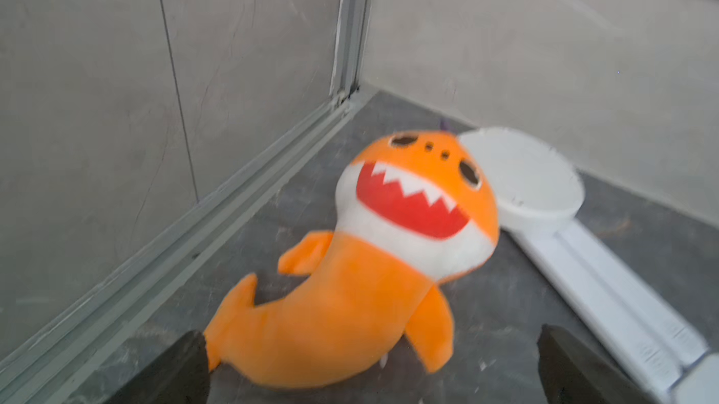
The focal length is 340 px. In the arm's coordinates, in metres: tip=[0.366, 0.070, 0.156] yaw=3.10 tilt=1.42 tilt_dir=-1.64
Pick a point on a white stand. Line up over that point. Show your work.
White stand: pixel (540, 182)
Where the gripper would land: below the picture
Offset right in the picture ≈ 0.166 m
Offset up in the picture ≈ 0.194 m
Picture right, in the arm's axes = (cos(yaw), sin(yaw)) = (cos(3.10), sin(3.10)) = (-0.999, 0.042)
Picture up, in the arm's axes = (-sin(yaw), cos(yaw)) = (-0.042, -0.999)
Move = offset right · picture right + offset up · picture up = 0.166 · (-0.999, 0.042) + 0.194 · (-0.042, -0.999) = (-0.174, -0.187) m
Goal = tip + move = (0.366, 0.070) + (-0.174, -0.187) = (0.192, -0.117) m
Length of the move = √((-0.174)² + (-0.187)²) = 0.255 m
Lined up already (within 0.02 m)? 0.255 ≥ 0.02, so no
